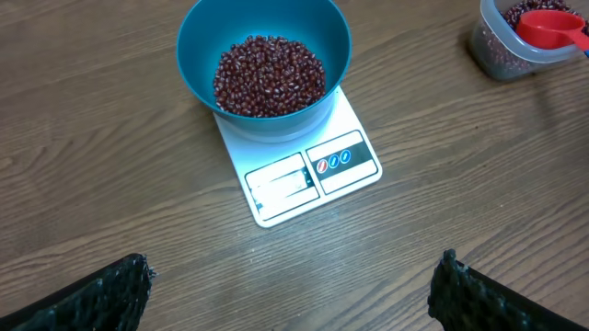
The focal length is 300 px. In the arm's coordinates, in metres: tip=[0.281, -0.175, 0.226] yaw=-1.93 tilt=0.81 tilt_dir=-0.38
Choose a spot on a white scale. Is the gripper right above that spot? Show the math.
White scale: pixel (301, 171)
Where the gripper would land: (287, 275)
Offset right in the image ≈ 0.013 m
Offset up in the image ≈ 0.107 m
Image right, in the arm's axes = (cos(yaw), sin(yaw)) = (cos(-1.93), sin(-1.93)) = (-0.352, -0.936)
Image up, in the arm's axes = (-sin(yaw), cos(yaw)) = (0.936, -0.352)
Move = offset right × image right + offset up × image up = 0.013 × (-0.352, -0.936) + 0.107 × (0.936, -0.352) = (0.096, -0.050) m
Target = tip + move = (0.281, -0.175) + (0.096, -0.050) = (0.377, -0.225) m
Length of the move = √(0.096² + (-0.050)²) = 0.108 m
Lined up (within 0.02 m)? 0.108 ≥ 0.02, so no
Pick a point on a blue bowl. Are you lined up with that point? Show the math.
Blue bowl: pixel (222, 21)
Where the gripper would land: (287, 275)
Offset right in the image ≈ -0.076 m
Offset up in the image ≈ 0.260 m
Image right, in the arm's axes = (cos(yaw), sin(yaw)) = (cos(-1.93), sin(-1.93)) = (-0.352, -0.936)
Image up, in the arm's axes = (-sin(yaw), cos(yaw)) = (0.936, -0.352)
Move = offset right × image right + offset up × image up = -0.076 × (-0.352, -0.936) + 0.260 × (0.936, -0.352) = (0.270, -0.020) m
Target = tip + move = (0.281, -0.175) + (0.270, -0.020) = (0.551, -0.195) m
Length of the move = √(0.270² + (-0.020)²) = 0.271 m
Lined up (within 0.02 m)? 0.271 ≥ 0.02, so no
